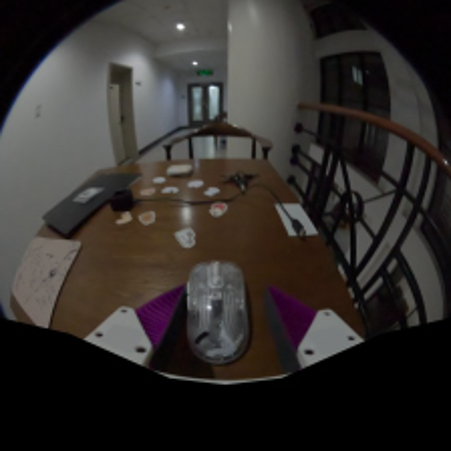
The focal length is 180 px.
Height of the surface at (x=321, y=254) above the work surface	0 in
